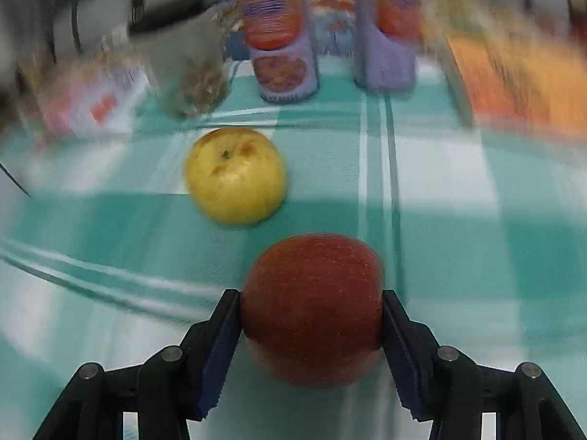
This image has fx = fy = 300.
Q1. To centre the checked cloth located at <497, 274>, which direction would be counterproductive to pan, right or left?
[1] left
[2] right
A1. [1]

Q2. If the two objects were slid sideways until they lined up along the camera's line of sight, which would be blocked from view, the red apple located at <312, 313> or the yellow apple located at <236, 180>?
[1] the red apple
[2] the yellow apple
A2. [2]

